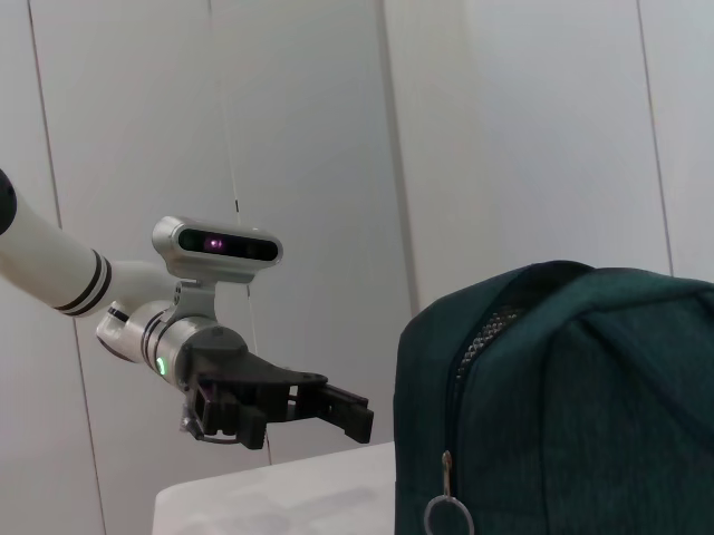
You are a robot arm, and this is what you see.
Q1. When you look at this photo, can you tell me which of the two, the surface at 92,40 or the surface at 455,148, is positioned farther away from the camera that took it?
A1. The surface at 92,40

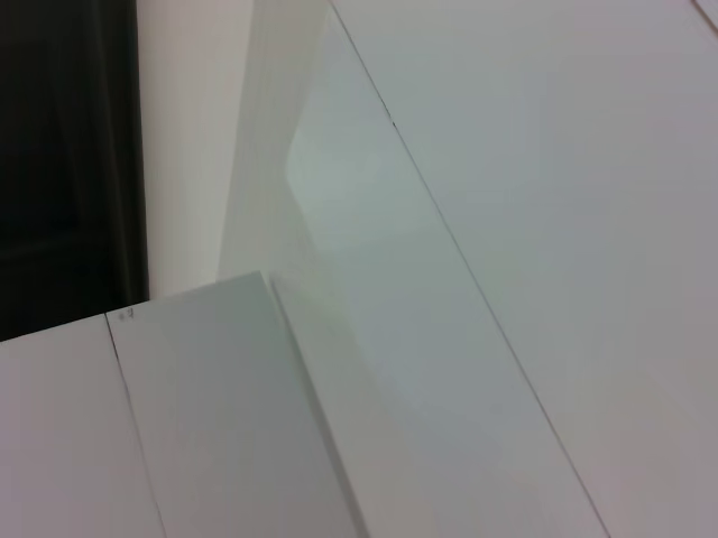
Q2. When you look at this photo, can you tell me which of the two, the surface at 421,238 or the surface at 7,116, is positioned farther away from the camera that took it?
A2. The surface at 7,116

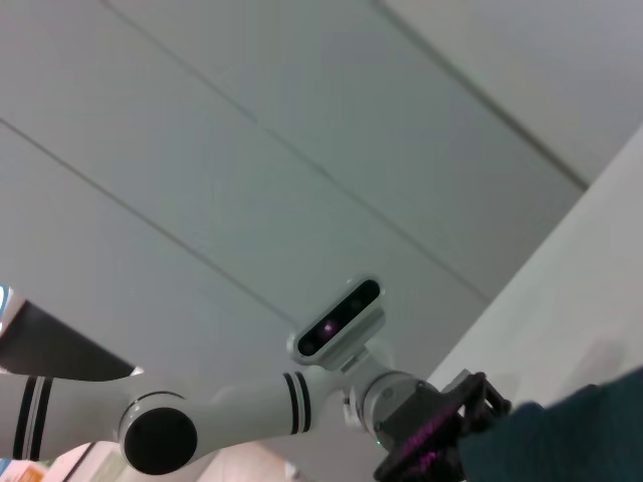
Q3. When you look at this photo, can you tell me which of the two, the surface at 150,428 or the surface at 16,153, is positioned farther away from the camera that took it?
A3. The surface at 16,153

